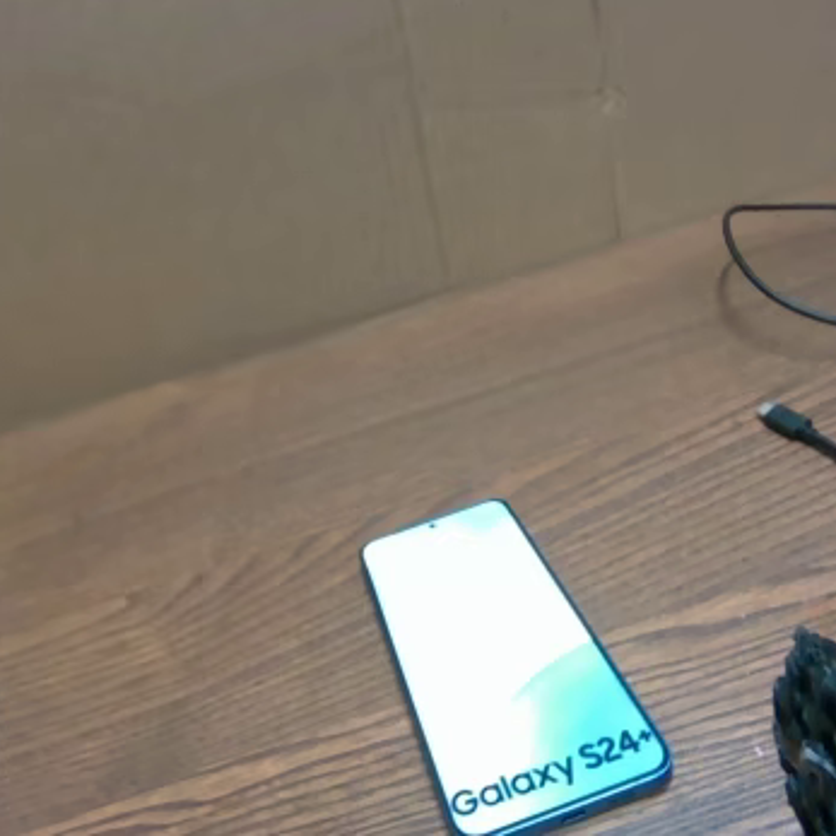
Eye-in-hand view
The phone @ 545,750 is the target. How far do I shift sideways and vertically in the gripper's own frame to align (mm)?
Move the gripper 63 millimetres to the right and 147 millimetres down.
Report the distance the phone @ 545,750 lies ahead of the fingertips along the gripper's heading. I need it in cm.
11.3 centimetres or so.
